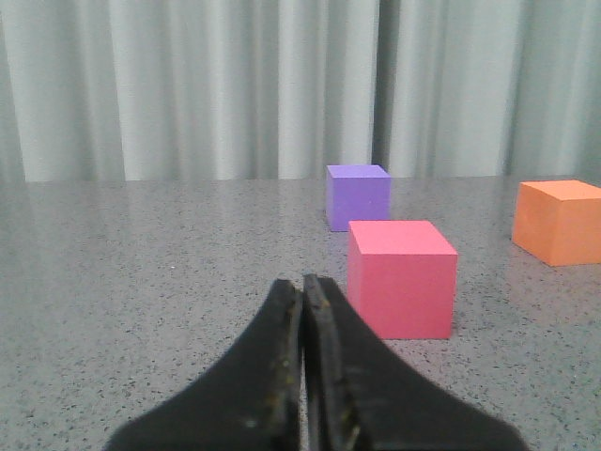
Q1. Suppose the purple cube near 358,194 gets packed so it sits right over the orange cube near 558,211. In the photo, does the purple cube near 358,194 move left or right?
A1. right

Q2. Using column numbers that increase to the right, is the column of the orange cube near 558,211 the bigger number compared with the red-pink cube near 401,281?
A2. yes

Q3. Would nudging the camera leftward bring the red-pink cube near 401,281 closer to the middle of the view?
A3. no

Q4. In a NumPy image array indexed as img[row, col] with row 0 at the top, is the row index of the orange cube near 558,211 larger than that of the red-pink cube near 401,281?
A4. no

